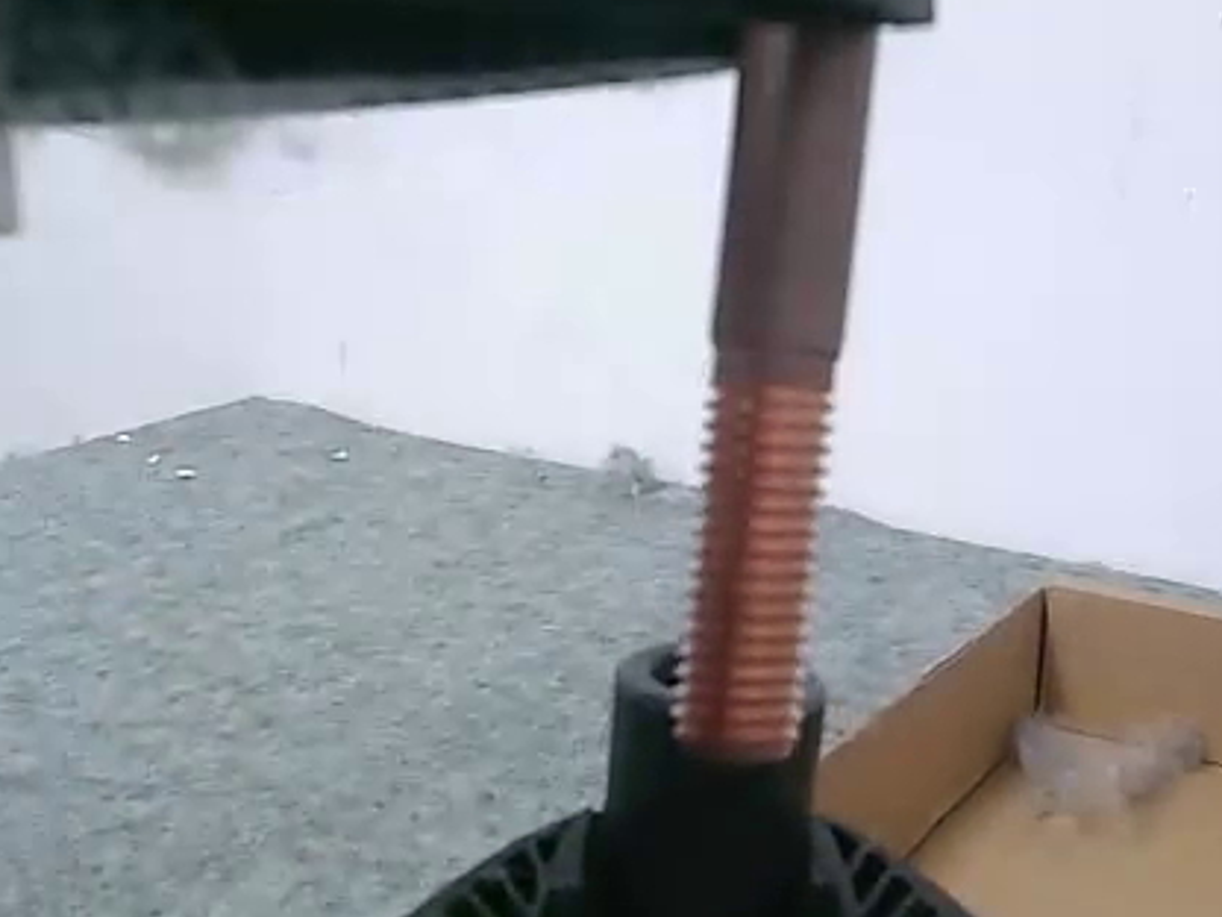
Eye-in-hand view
Prompt: what length is the copper bolt @ (803, 83)
Measure in cm. Tell me briefly.
Response: It's about 5.7 cm long.

Prompt: What's the range from the camera to the copper bolt @ (803, 83), in cm? Tell me briefly.
Response: Depth: 9.6 cm.

